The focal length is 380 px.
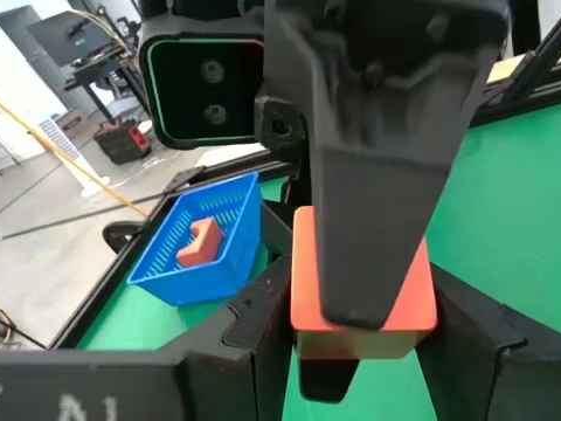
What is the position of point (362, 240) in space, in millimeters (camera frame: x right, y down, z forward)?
(16, 6, 74)

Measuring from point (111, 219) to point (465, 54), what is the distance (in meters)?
3.126

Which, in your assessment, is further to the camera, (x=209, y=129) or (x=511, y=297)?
(x=511, y=297)

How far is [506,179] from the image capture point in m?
0.331

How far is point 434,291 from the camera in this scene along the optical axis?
8.1 cm

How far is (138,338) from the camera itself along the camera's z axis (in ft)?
1.289

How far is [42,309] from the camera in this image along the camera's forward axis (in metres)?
2.302

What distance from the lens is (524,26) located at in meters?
1.037

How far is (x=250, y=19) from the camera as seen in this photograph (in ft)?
0.449

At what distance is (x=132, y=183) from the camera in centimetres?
335.3

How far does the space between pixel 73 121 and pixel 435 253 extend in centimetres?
467.7

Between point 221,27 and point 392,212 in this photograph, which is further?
point 221,27

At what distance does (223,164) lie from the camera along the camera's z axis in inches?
24.13

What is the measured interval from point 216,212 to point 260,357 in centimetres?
41.5

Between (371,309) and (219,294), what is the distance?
314 millimetres

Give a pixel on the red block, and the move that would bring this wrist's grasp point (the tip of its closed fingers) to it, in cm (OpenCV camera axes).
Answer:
(407, 304), offset (0.8, 0.0, -2.8)

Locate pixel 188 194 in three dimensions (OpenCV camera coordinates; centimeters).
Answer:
(-11.0, -1.9, 47.0)
